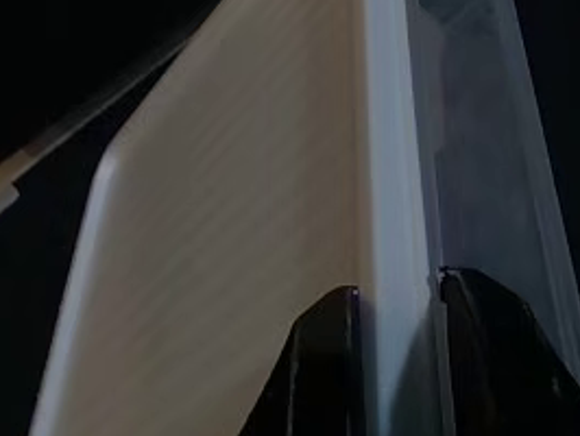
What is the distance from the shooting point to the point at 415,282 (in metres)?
0.112

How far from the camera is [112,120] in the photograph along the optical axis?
75.8 cm

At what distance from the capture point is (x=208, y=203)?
9.12 inches

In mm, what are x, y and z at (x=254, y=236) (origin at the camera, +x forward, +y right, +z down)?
(198, -8, 4)

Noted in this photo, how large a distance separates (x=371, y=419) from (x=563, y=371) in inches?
0.83

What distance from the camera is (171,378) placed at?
218 mm

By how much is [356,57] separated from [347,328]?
6.7 cm

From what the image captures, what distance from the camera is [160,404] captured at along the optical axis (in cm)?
21.8

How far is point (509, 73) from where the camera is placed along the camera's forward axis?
227 millimetres

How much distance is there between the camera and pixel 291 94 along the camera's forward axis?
204 millimetres

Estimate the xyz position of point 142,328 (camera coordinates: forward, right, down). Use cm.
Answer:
(24.8, -4.0, 3.0)

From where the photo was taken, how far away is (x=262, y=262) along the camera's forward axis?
188mm

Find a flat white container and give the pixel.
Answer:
(260, 343)
